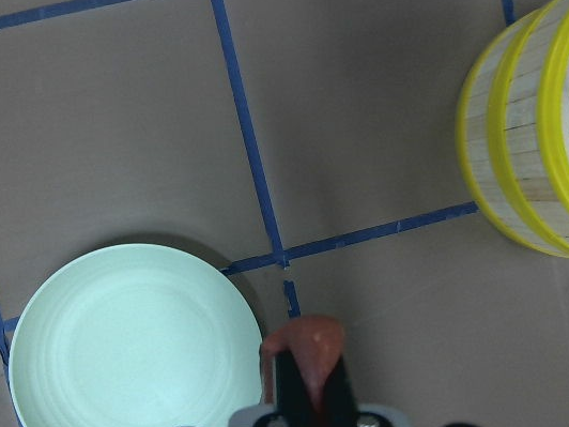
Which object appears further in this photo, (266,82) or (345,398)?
(266,82)

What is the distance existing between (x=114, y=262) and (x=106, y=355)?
0.265 ft

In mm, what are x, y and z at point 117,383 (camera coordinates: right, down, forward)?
(-139, 141, 409)

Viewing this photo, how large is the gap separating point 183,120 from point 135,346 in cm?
19.2

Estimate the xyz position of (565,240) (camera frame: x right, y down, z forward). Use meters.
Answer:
(0.192, 0.018, 0.345)

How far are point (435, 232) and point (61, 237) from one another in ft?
1.041

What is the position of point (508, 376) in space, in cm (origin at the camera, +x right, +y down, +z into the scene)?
(20.0, 14.5, 45.0)

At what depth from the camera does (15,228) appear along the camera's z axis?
40.0 centimetres

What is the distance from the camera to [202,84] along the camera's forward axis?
1.344ft

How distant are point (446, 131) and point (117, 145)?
28.0 cm

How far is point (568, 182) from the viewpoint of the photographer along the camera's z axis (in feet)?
1.043

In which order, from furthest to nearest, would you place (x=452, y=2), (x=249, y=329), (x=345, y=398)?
(x=452, y=2), (x=249, y=329), (x=345, y=398)

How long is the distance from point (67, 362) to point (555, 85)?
1.350ft

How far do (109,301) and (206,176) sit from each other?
0.131 m

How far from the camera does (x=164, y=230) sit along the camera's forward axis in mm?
412

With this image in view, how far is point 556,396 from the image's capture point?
45.5cm

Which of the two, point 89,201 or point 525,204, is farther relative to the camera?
point 89,201

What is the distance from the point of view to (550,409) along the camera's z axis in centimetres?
45.5

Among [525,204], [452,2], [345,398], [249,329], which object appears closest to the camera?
[345,398]

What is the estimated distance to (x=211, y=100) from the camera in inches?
16.19

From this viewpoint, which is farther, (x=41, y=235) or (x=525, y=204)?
(x=41, y=235)

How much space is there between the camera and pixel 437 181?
435 millimetres

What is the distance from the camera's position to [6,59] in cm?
39.2
